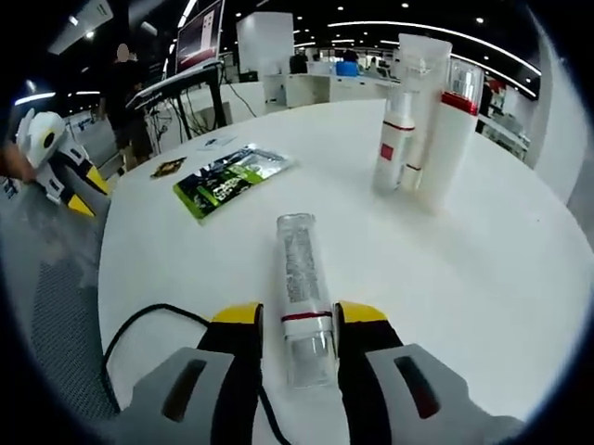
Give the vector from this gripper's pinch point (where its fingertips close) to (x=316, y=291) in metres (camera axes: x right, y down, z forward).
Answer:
(-0.001, -0.014, -0.022)

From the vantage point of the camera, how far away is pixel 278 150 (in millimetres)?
299

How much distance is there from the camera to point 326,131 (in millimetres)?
361

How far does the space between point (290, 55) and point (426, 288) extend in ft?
15.44

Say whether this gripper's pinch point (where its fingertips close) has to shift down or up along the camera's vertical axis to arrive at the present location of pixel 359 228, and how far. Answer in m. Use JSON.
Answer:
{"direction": "up", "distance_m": 0.047}

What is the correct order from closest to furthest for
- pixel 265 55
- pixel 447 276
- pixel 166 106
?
1. pixel 447 276
2. pixel 166 106
3. pixel 265 55

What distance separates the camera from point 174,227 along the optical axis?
186mm

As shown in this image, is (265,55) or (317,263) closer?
(317,263)

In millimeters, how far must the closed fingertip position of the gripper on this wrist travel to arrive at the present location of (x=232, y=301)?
59

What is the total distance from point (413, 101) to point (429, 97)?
0.061ft

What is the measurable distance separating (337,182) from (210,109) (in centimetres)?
197.3

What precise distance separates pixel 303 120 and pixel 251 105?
1.67 meters

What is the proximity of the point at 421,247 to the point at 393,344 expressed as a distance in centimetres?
12.1

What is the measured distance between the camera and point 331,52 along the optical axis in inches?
137.78

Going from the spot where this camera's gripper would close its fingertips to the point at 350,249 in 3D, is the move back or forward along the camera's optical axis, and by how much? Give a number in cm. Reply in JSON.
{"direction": "forward", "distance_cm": 2.9}

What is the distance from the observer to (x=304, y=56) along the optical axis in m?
2.69

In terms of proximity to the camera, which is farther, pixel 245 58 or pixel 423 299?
pixel 245 58

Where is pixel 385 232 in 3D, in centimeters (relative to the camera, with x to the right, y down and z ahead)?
(8.0, 1.2, 16.9)

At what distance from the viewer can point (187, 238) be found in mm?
173

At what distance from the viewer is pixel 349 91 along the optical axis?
2266mm

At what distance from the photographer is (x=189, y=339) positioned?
0.340ft

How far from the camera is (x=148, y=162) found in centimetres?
34.4

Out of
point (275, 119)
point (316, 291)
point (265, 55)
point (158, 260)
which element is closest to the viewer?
point (316, 291)

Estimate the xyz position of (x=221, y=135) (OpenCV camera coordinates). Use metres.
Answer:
(-0.174, -0.188, 0.391)

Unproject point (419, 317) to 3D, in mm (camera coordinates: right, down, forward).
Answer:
(87, 71, 108)

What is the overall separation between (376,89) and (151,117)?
100.26 inches

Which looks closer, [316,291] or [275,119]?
[316,291]
